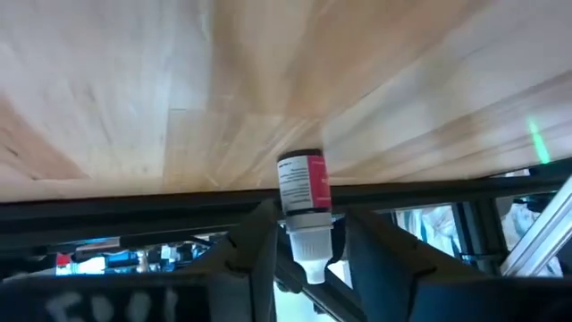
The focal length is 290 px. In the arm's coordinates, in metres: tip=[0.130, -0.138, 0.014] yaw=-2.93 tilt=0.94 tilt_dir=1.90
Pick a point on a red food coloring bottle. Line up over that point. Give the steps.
Red food coloring bottle: pixel (304, 187)
Where the gripper would land: (315, 214)
Error right in the picture ≈ -0.003 m
Error up in the picture ≈ 0.007 m
Picture right, in the arm's axes = (cos(yaw), sin(yaw)) = (cos(-2.93), sin(-2.93)) = (-0.978, -0.210)
Picture up, in the arm's axes = (-sin(yaw), cos(yaw)) = (0.210, -0.978)
Move = error right × picture right + error up × picture up = -0.003 × (-0.978, -0.210) + 0.007 × (0.210, -0.978) = (0.004, -0.006) m
New position = tip + move = (0.130, -0.138) + (0.004, -0.006) = (0.134, -0.144) m
Distance to move = √(0.004² + (-0.006)²) = 0.007 m
Lined up already (within 0.02 m)? 0.007 < 0.02, so yes
